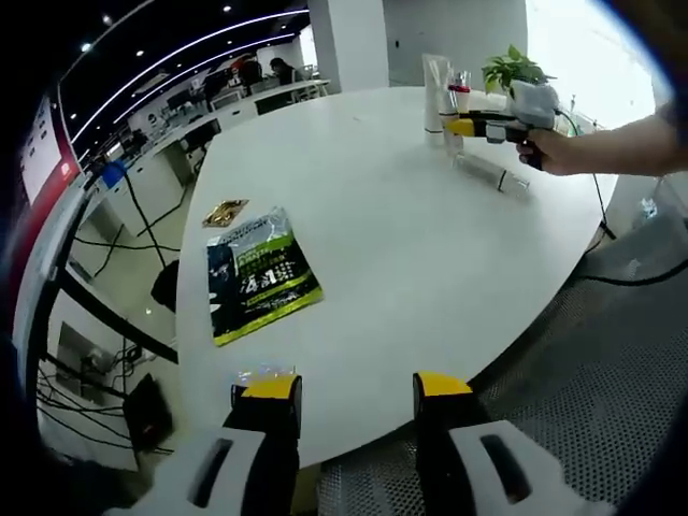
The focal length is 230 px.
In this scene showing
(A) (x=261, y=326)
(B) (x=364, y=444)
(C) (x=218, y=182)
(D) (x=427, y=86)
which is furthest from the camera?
(C) (x=218, y=182)

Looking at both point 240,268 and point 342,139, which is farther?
point 342,139

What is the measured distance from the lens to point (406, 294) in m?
0.189

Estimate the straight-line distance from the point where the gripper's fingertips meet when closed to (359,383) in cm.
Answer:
3.9

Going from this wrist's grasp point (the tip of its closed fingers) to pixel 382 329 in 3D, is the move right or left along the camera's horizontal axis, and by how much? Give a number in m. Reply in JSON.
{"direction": "right", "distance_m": 0.024}

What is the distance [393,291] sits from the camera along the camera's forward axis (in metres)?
0.191

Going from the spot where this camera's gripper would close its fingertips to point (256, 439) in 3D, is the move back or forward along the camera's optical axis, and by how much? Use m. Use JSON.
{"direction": "back", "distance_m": 0.068}

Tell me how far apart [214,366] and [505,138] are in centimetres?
46.0

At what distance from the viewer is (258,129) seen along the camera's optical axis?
1.980ft

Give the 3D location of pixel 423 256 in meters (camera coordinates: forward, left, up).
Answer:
(0.211, -0.066, 0.015)

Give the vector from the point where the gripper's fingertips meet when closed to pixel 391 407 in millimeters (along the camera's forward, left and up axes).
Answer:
(11, -28, -44)

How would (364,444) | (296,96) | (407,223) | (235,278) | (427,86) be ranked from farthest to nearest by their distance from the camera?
1. (296,96)
2. (427,86)
3. (407,223)
4. (235,278)
5. (364,444)

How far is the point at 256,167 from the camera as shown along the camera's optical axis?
0.389 meters

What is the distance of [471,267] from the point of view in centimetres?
19.7

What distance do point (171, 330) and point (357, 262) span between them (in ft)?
4.638

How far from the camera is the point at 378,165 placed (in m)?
0.327

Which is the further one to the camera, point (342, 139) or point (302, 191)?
point (342, 139)

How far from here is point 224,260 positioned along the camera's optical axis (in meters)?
0.235

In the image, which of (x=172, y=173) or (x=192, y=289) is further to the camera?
(x=172, y=173)

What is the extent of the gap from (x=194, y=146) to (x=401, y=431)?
3443mm

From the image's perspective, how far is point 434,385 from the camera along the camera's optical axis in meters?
0.088

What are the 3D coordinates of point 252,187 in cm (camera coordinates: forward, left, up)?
(33.7, 17.3, 14.2)

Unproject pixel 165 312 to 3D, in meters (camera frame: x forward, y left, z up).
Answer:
(1.101, 1.261, -0.269)

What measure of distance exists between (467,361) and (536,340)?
0.079m

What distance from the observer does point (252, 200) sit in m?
0.310

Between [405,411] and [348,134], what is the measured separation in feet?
1.621

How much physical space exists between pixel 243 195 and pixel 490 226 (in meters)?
0.362
